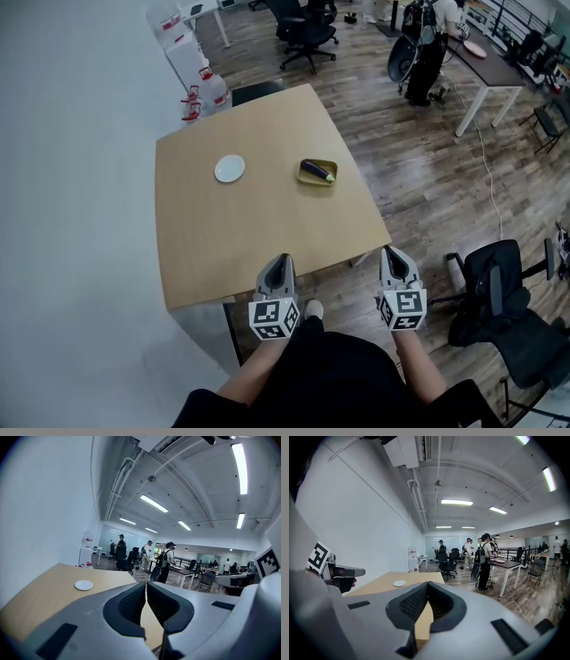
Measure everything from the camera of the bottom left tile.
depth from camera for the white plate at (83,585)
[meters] About 0.5m.
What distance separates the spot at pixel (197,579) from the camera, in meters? About 3.3m.
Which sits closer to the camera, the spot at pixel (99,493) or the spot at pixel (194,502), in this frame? The spot at pixel (99,493).
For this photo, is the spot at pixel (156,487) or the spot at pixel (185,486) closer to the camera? The spot at pixel (185,486).
